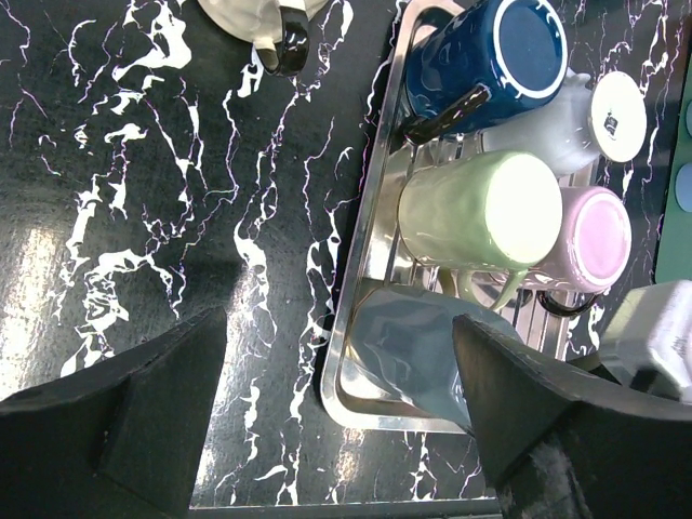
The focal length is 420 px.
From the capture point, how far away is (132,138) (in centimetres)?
25.2

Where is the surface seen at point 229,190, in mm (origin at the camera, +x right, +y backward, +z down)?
(-78, -279, -48)

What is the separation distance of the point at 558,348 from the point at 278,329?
29.4 cm

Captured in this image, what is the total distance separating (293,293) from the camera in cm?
30.2

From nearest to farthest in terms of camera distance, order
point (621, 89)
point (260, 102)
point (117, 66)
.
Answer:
point (117, 66) → point (260, 102) → point (621, 89)

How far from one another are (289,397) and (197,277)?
0.108 m

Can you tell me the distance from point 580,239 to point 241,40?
0.276m

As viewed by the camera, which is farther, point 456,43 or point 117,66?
point 456,43

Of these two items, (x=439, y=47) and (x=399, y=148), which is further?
(x=399, y=148)

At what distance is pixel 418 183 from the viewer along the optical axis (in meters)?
0.323

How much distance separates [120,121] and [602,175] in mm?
462

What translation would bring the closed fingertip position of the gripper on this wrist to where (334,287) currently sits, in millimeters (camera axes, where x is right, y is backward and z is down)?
(-8, -167, -2)

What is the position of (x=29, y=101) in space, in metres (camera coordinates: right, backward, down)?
(-0.174, -0.229, -0.089)

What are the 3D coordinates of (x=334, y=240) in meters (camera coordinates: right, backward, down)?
(-0.010, -0.315, -0.017)

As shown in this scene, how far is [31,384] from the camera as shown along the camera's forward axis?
0.770 ft

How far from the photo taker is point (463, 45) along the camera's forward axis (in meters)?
0.280

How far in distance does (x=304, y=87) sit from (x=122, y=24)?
11.6cm

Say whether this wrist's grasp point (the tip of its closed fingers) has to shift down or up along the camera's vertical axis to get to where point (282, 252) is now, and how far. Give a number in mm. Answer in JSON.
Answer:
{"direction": "up", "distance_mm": 27}

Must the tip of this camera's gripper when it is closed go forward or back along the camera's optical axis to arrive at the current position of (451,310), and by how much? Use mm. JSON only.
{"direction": "forward", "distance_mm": 93}

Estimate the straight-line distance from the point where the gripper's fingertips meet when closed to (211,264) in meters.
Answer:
0.155

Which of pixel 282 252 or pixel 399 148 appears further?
pixel 399 148

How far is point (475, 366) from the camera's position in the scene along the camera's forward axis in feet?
0.404

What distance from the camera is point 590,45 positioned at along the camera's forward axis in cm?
43.8

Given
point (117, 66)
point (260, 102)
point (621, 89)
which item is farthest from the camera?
point (621, 89)

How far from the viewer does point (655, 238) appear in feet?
1.657

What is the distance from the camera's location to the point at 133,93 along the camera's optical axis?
251mm

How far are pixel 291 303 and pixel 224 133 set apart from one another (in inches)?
4.87
